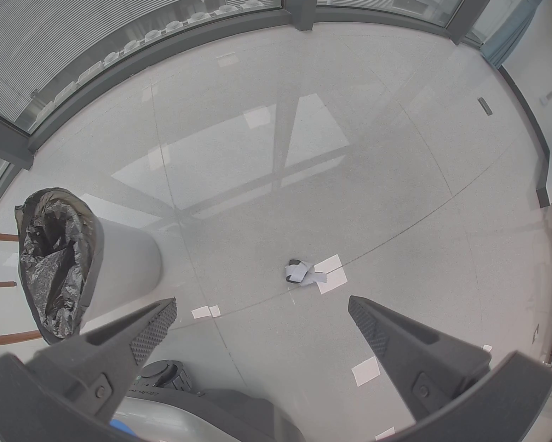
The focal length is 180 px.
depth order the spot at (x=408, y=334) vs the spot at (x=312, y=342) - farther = the spot at (x=312, y=342)
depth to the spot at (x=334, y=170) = 43 centimetres
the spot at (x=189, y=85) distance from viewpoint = 46 centimetres
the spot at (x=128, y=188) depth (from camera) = 41 centimetres
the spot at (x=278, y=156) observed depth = 43 centimetres
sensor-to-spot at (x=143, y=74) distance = 47 centimetres
